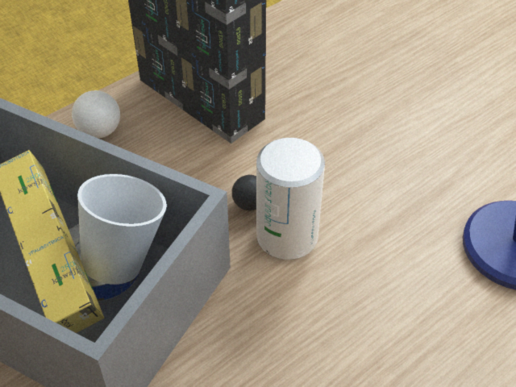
Input: What's the distance from my viewpoint to point <278, 156>? Use mm.
Output: 742 millimeters
Input: Range to the ball at <96, 114>? Use mm.
Output: 892 millimeters
Input: If I'm looking through this camera, how far away is the box at <47, 245>? Use mm.
Output: 709 millimeters
Input: Depth comparison between the cup at <113, 241> and point <119, 10>: which is farther?
Output: point <119, 10>
Input: Need depth of point <2, 159> from the camera. Use mm.
Output: 866 millimeters
